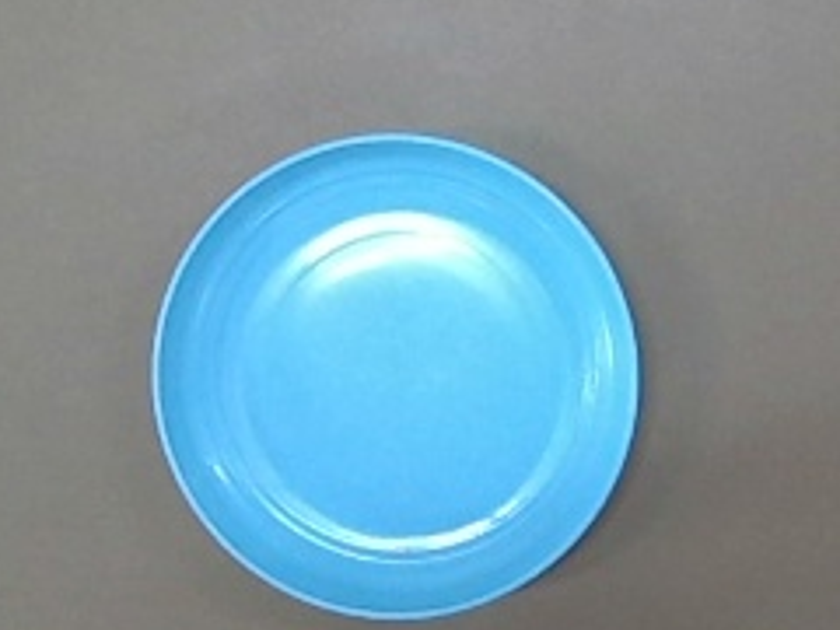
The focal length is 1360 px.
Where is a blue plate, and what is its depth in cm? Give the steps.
Position in the image: (397, 334)
Edge pixels: (155, 378), (635, 378)
Size in the image = 635 − 155 = 480 px
True size ≈ 19.6 cm
Depth = focal length × true size ÷ size in the image = 1360 × 19.6 ÷ 480 = 55.5 cm
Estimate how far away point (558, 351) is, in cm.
56.2
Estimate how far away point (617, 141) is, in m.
0.566
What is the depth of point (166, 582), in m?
0.584
